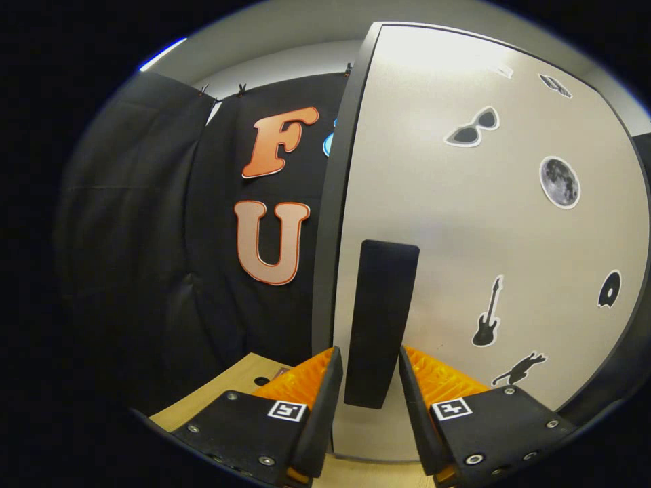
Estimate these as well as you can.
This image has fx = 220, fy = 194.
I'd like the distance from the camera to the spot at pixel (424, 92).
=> 0.131 meters
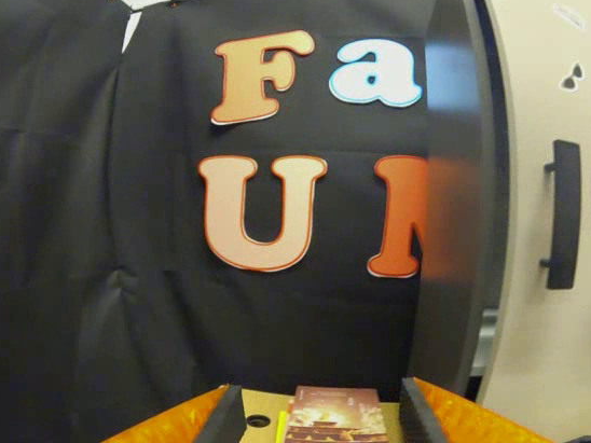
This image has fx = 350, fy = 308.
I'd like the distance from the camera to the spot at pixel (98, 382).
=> 0.702 meters
